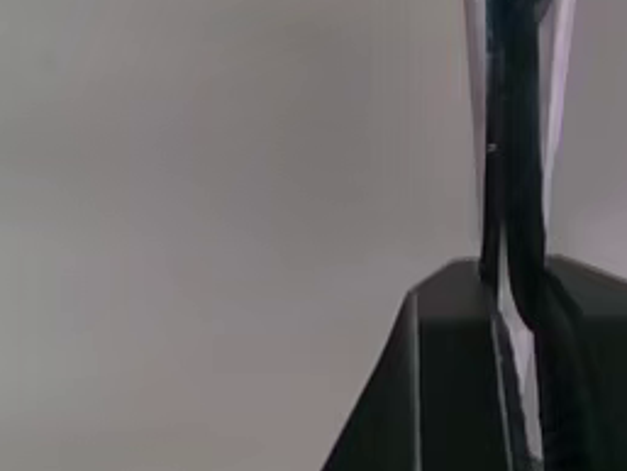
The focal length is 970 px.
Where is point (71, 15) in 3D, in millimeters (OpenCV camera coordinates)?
(-23, -21, 91)

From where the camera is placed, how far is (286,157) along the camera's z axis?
101 millimetres

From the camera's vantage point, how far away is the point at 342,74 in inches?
3.78

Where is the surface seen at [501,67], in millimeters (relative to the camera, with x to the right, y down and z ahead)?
(16, -15, 83)

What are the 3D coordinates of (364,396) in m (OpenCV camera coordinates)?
(0.004, 0.012, 0.074)

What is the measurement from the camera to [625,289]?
0.08 m

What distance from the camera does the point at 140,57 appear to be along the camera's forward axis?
9.4 cm

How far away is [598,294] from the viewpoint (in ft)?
0.26

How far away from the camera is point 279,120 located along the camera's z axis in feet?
0.32

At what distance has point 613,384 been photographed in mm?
70

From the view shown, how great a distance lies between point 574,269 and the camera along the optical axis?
8.4 centimetres

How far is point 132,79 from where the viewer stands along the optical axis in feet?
0.31
